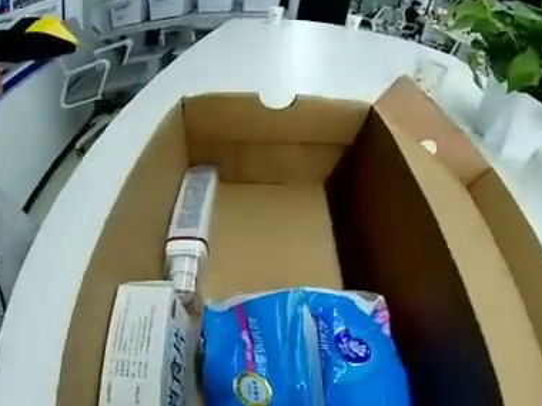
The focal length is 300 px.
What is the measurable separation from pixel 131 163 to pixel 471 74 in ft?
4.203

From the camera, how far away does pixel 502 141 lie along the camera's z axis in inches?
16.18

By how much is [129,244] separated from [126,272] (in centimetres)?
1.5

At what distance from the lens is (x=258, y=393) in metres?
0.101

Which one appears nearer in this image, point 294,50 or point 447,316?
point 447,316

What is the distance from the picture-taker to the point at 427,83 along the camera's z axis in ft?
1.716

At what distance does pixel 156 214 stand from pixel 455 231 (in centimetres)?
17.3

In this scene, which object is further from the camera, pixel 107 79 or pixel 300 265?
pixel 107 79

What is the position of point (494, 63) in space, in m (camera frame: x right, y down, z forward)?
(0.340, -0.261, 0.360)

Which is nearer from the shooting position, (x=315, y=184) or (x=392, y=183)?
(x=392, y=183)

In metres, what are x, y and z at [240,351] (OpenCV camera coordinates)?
(-0.015, 0.062, 0.117)

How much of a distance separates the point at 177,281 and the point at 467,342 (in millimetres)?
158

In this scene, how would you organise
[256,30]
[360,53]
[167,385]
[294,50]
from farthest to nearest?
[256,30], [360,53], [294,50], [167,385]

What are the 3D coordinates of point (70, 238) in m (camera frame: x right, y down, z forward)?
(-0.183, 0.019, 0.228)

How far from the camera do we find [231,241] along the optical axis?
0.223m

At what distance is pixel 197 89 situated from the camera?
1.539ft

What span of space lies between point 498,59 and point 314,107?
38.3 cm

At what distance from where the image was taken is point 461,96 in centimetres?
63.9

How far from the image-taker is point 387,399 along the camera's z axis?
100 millimetres

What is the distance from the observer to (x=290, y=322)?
12.3cm

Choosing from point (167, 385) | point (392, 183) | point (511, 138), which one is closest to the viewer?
point (167, 385)

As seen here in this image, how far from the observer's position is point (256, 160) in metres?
0.260

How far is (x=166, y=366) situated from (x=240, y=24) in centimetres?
124.0
